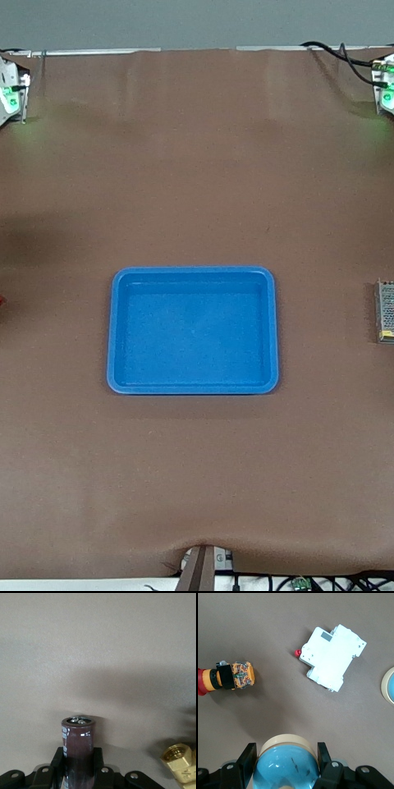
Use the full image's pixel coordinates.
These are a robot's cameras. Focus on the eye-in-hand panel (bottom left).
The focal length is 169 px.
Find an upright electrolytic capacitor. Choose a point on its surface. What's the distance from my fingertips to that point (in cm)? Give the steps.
Where the fingertips would meet: pixel (79, 763), depth ≈ 16.4 cm
Upright electrolytic capacitor: pixel (78, 753), depth ≈ 14.0 cm
Forward = object depth - fingertip depth = 14.0 - 16.4 = -2.4 cm
Right of the fingertips ≈ 0.1 cm
Down from the fingertips ≈ -1.7 cm
Distance = √(forward² + right² + down²) = √((-2.4)² + 0.1² + (-1.7)²) = 2.9 cm
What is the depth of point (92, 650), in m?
0.156
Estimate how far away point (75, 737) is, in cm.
13.7
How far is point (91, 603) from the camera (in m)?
0.151
